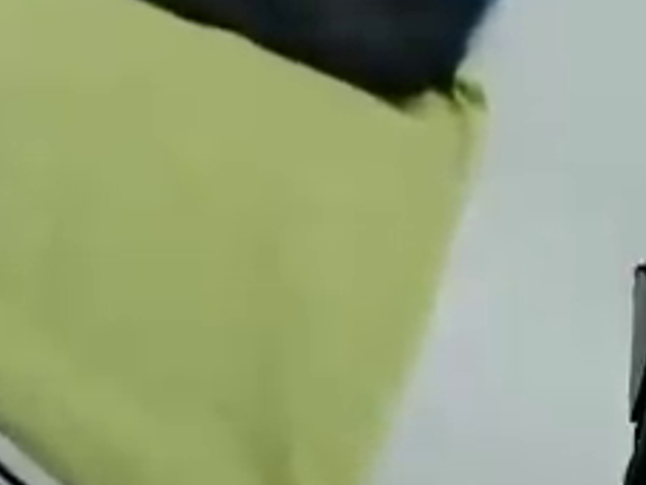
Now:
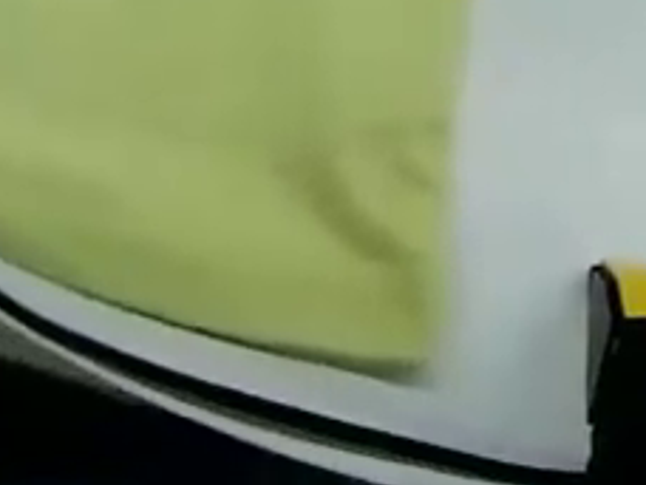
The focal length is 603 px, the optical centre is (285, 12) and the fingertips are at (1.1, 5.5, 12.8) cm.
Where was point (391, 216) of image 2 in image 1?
out of view
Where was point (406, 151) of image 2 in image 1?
[339, 470]
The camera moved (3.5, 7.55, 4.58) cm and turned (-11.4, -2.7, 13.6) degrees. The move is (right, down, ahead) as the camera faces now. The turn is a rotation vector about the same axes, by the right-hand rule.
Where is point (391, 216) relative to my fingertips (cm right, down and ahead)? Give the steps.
In image 1: out of view, so can't triangulate
Estimated depth ≈ 12.9 cm
Right of the camera ≈ 2.4 cm
Down from the camera ≈ 4.6 cm
Offset = (right, down, depth) − fingertips = (2.4, 4.6, 12.9) − (1.1, 5.5, 12.8) = (1.3, -0.9, 0.1) cm
Would the fingertips close on that exact spot? yes
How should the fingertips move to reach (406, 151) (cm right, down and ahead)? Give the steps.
In image 1: (339, 470)
Lens distortion: too large to triangulate
Estimated depth ≈ 13.8 cm
Right of the camera ≈ 2.9 cm
Down from the camera ≈ 3.3 cm
Offset = (right, down, depth) − fingertips = (2.9, 3.3, 13.8) − (1.1, 5.5, 12.8) = (1.8, -2.2, 1.0) cm
Would the fingertips close on that exact spot? no
